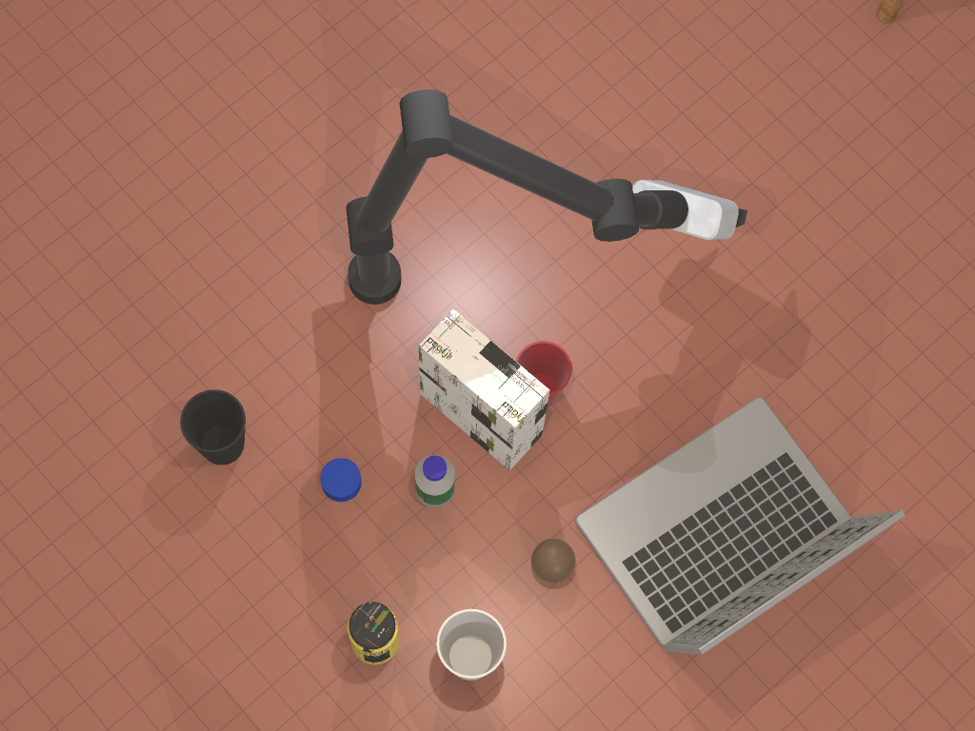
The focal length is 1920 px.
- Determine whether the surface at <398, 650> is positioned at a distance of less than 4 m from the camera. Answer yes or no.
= yes
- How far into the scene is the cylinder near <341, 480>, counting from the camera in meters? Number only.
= 2.47
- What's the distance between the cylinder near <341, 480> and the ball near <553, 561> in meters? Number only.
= 0.29
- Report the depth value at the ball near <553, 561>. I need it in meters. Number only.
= 2.42
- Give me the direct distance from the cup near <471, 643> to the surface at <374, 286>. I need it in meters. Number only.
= 0.49
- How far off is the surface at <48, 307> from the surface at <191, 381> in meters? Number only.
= 0.22
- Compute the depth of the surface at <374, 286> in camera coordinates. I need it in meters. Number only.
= 2.55
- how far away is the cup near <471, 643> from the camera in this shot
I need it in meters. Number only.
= 2.43
